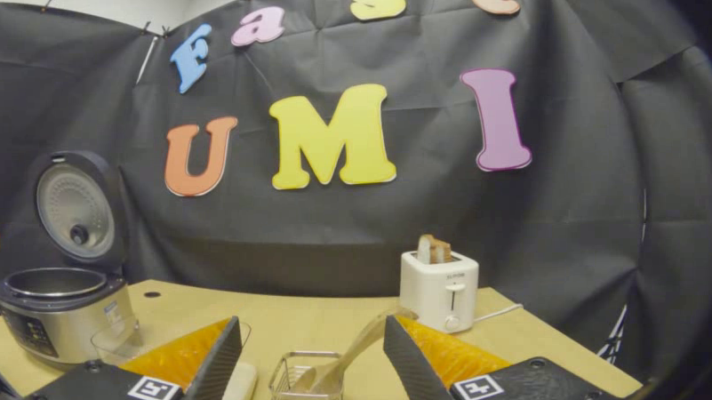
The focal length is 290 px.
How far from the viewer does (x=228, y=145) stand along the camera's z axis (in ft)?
2.905

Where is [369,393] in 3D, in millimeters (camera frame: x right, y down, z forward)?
(33, 300, 321)

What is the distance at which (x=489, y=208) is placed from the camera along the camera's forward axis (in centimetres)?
69.5

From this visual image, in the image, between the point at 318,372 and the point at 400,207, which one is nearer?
the point at 318,372

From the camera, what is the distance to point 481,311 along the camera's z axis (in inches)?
23.05

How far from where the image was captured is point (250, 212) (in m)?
0.826

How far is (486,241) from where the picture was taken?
70.0cm

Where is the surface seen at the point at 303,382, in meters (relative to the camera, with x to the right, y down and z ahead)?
(-0.047, 0.223, 0.254)

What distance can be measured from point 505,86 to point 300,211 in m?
0.702

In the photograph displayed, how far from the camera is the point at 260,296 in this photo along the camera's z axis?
2.523 ft

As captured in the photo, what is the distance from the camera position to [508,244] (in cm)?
68.8

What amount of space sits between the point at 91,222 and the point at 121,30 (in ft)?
4.726

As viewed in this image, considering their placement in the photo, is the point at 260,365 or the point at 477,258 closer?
the point at 260,365

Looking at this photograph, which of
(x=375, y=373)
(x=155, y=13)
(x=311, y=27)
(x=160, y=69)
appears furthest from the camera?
(x=155, y=13)

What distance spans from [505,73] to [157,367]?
3.037ft

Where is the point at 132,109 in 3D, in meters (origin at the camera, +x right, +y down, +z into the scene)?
(-1.052, -0.528, 1.046)

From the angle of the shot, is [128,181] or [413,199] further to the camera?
[128,181]

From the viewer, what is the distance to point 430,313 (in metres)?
0.497

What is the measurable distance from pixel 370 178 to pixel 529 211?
438 millimetres

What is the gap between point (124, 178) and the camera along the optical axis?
968 millimetres

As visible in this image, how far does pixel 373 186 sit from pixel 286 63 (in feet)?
1.856

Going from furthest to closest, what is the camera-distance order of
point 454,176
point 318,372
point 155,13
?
point 155,13 > point 454,176 > point 318,372

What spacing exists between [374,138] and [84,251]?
73.7 cm
